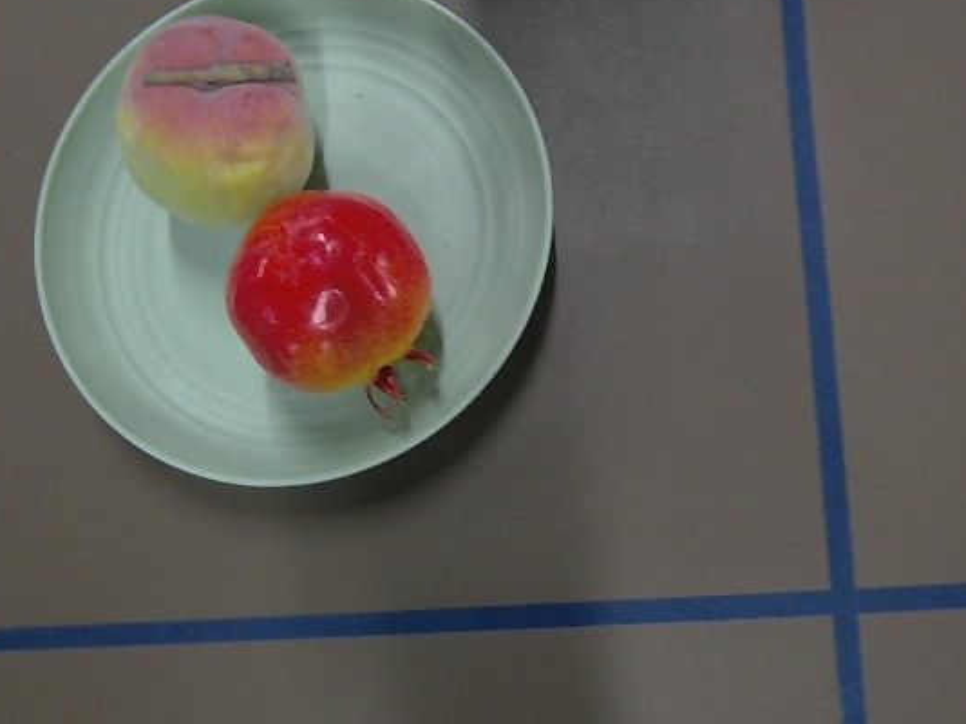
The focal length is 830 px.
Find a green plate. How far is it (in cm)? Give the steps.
Location: (424, 118)
Edge pixels: (37, 228), (550, 228)
Size in the image = 550 − 37 = 513 px
True size ≈ 22.2 cm
Distance from the camera = focal length × true size ÷ size in the image = 830 × 22.2 ÷ 513 = 35.9 cm
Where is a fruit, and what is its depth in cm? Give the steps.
Location: (214, 127)
Edge pixels: (187, 19), (238, 223)
Size in the image = √((238 − 187)² + (223 − 19)²) = 210 px
True size ≈ 8.3 cm
Distance from the camera = focal length × true size ÷ size in the image = 830 × 8.3 ÷ 210 = 32.8 cm
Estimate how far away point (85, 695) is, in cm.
36.7
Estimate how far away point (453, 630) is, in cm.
35.5
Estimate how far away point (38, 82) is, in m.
0.41
